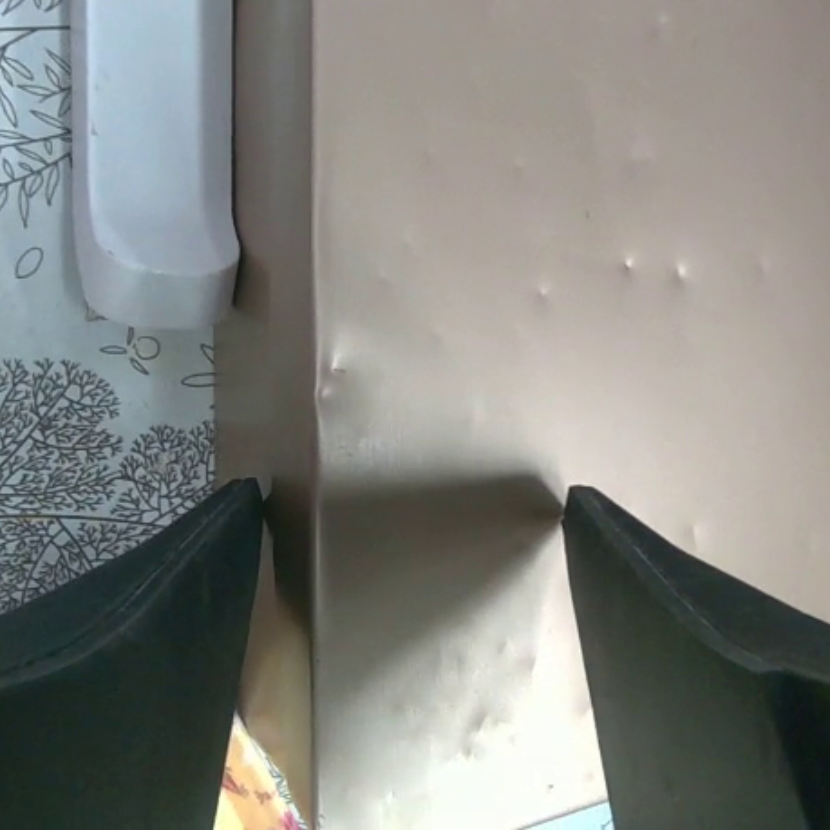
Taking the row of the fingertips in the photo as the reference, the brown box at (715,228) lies above it.
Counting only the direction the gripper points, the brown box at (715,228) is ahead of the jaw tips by 5.6 cm.
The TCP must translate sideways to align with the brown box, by 6.4 cm to the right.
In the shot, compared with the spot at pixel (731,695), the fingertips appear higher.
